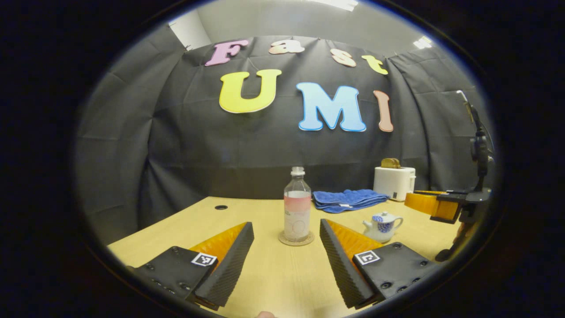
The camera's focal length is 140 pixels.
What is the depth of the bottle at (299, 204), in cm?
32.8
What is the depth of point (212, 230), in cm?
34.2
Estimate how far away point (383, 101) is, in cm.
67.3
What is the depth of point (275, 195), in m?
0.668
